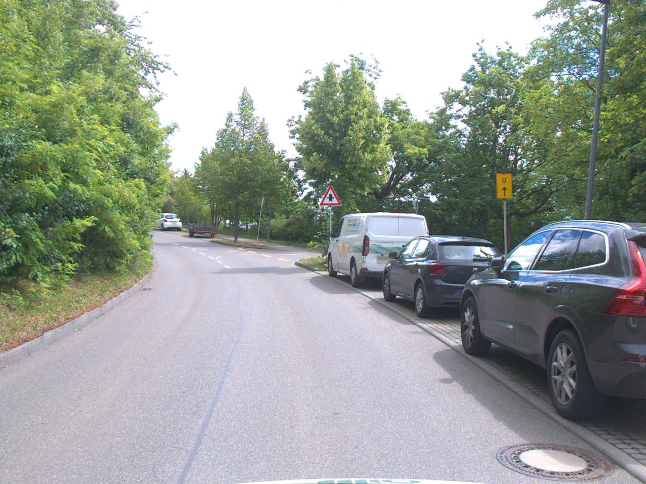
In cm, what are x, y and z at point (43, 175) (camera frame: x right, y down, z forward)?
(-400, -91, 941)

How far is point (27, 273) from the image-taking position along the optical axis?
10.5m

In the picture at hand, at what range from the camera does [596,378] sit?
5.15 metres

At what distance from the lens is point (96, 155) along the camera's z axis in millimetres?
10568

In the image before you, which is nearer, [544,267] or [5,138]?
[544,267]

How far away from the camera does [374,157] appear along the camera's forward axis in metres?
24.8

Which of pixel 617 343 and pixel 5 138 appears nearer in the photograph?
pixel 617 343

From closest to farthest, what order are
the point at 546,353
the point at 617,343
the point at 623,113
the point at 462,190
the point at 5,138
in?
1. the point at 617,343
2. the point at 546,353
3. the point at 5,138
4. the point at 623,113
5. the point at 462,190

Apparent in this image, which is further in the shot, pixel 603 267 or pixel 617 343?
pixel 603 267

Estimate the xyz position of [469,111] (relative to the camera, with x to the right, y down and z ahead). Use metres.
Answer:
(9.98, -8.45, 44.04)

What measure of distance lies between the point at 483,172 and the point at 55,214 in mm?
37654

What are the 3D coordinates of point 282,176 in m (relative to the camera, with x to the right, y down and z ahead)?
(-2.69, -4.11, 43.24)

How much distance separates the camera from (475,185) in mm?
42619

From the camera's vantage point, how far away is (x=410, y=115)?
159 ft

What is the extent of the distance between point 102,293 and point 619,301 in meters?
10.7

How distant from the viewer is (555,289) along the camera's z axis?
5.94 metres

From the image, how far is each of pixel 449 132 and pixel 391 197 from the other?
6.22 meters

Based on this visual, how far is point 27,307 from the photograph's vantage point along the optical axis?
9773 millimetres

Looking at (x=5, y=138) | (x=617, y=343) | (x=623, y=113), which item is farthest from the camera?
(x=623, y=113)

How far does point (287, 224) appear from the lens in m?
46.8

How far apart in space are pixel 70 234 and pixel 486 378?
6979 mm

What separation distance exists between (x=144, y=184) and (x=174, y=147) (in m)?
6.57

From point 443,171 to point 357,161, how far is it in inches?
919
